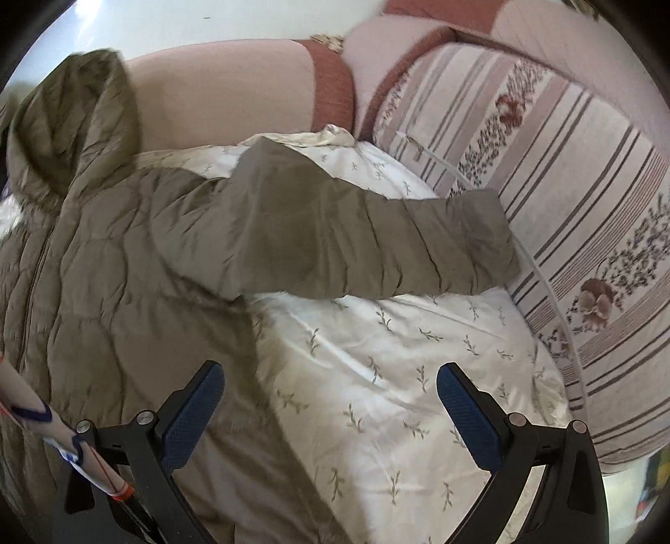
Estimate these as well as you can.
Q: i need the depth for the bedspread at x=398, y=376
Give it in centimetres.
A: 21.7
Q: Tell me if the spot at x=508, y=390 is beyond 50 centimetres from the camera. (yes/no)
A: no
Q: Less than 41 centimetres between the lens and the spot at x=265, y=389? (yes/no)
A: yes
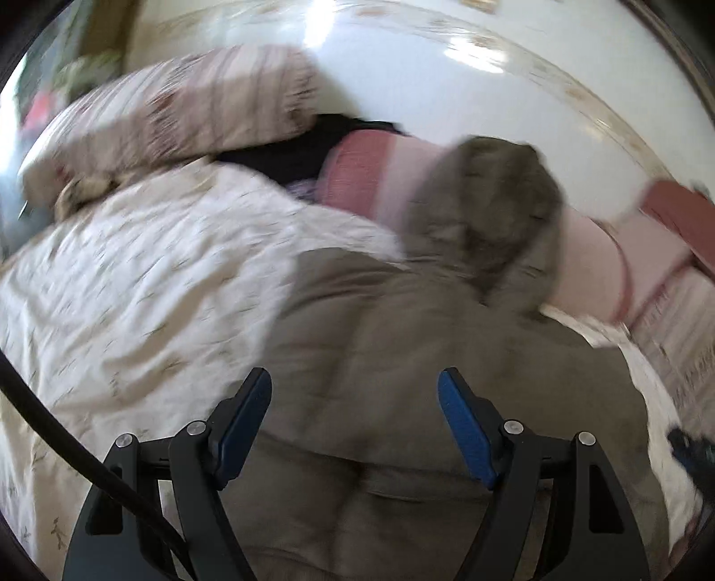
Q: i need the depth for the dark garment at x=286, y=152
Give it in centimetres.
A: 47.4
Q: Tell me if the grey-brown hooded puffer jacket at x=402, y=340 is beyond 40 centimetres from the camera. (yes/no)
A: no
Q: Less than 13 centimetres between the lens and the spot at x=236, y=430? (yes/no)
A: yes
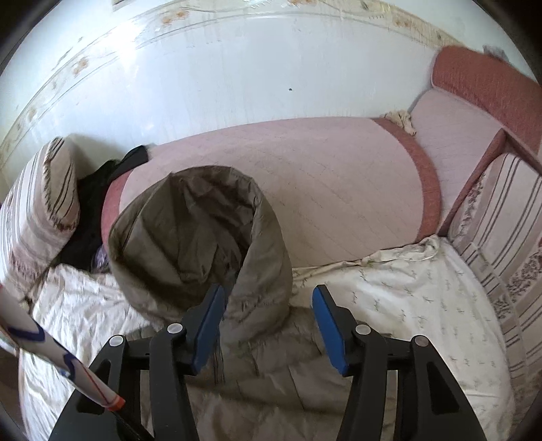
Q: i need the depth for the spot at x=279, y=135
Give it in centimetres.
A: 40.9
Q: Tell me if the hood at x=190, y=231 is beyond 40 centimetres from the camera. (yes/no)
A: no
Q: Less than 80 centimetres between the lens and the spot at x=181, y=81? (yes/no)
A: yes
